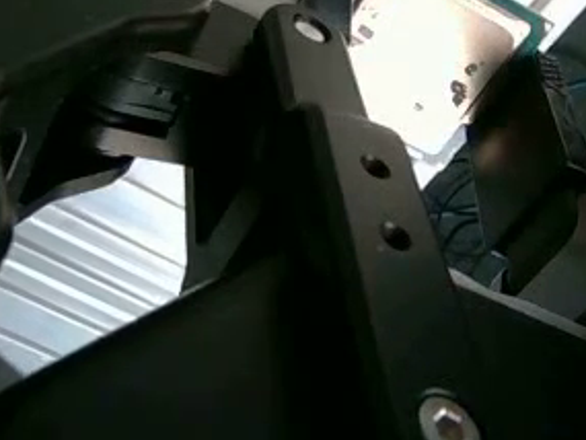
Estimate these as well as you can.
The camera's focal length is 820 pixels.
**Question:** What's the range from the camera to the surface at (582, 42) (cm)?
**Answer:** 123.8 cm

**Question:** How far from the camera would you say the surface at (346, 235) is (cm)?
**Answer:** 7.8 cm

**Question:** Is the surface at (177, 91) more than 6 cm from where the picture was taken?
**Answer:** Yes

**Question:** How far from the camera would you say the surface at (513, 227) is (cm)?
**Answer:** 13.4 cm

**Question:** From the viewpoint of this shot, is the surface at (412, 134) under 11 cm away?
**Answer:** No

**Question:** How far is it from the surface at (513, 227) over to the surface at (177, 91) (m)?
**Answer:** 0.061 m

